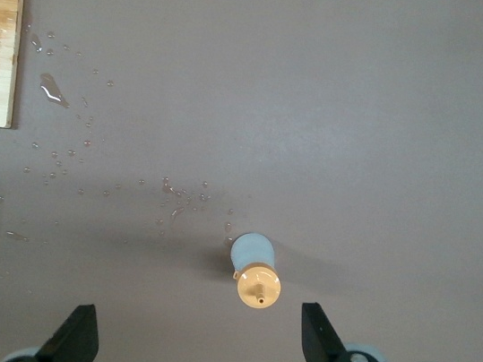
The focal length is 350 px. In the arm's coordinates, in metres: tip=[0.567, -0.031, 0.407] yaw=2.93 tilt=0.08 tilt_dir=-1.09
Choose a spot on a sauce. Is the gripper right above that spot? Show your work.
Sauce: at (255, 270)
Where the gripper would land: (226, 203)
Offset right in the image: about 0.039 m
Offset up in the image: about -0.064 m
Image right, in the arm's axes = (cos(yaw), sin(yaw)) = (cos(2.93), sin(2.93)) = (-0.978, 0.210)
Image up, in the arm's axes = (-sin(yaw), cos(yaw)) = (-0.210, -0.978)
Move = offset right * image right + offset up * image up = 0.039 * (-0.978, 0.210) + (-0.064) * (-0.210, -0.978) = (-0.025, 0.071) m
Goal = tip + move = (0.567, -0.031) + (-0.025, 0.071) = (0.542, 0.040) m
Distance to move = sqrt((-0.025)^2 + 0.071^2) = 0.075 m
Lined up (within 0.02 m)? 0.075 >= 0.02, so no
